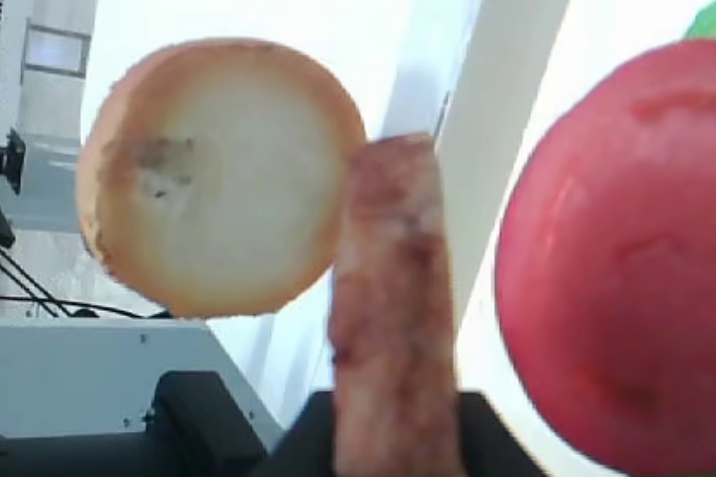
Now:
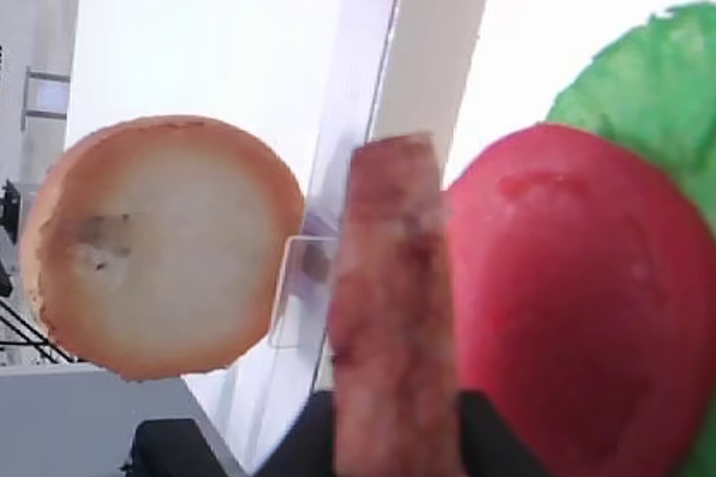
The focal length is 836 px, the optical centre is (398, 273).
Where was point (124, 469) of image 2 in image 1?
[145, 419]
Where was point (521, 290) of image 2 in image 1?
[651, 222]
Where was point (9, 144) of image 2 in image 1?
[6, 98]
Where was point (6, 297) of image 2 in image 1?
[7, 248]
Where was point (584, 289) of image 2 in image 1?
out of view
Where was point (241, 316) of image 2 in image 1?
[296, 257]
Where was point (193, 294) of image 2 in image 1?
[250, 230]
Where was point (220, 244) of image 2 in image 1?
[281, 179]
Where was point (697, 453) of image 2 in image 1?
out of view
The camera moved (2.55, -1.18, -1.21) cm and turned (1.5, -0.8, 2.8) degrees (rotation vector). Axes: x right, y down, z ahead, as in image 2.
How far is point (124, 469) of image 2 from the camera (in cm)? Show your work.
Same point in image 1: (145, 419)
Lens distortion: small
Corrected for the turn = (145, 419) rotated by (-1.5, 0.8, -2.8) degrees = (164, 453)
Disparity in x = 164 - 124 = 40 px
Pixels from centre = 164 - 398 = -234 px
Depth = (focal length * move right - pixels from centre * move ahead) / disparity = (836 * 2.55 - (-234) * (-1.21)) / 40 = (2131.8 - 283.14) / 40 = 1848.66 / 40 = 46.2 cm
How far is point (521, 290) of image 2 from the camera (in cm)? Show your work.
Same point in image 1: (651, 222)
Lens distortion: small
Corrected for the turn = (651, 222) rotated by (-1.5, 0.8, -2.8) degrees = (661, 231)
Disparity in x = 661 - 521 = 140 px
Pixels from centre = 661 - 398 = 263 px
Depth = (focal length * move right - pixels from centre * move ahead) / disparity = (836 * 2.55 - 263 * (-1.21)) / 140 = (2131.8 - (-318.23)) / 140 = 2450.03 / 140 = 17.5 cm
